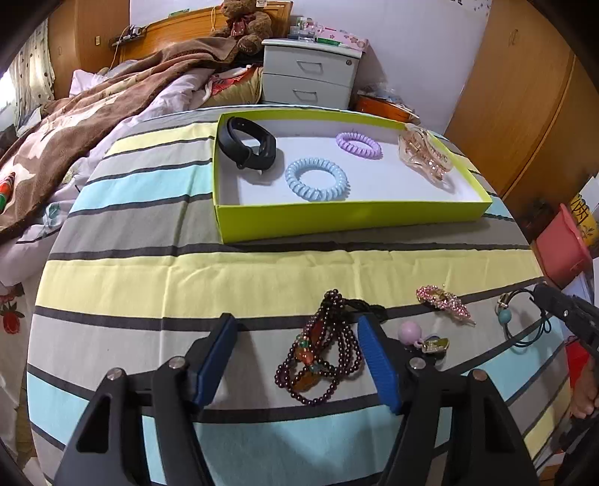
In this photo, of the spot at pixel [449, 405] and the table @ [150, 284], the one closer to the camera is the spot at pixel [449, 405].
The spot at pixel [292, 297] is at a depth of 13.5 cm.
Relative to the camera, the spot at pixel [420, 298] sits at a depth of 14.3 cm.
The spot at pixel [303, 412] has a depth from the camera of 10.0 cm.
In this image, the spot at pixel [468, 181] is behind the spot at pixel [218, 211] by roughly 8.6 cm.
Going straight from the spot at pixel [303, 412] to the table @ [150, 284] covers 11.9 cm.
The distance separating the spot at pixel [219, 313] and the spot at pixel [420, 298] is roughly 13.2 cm.
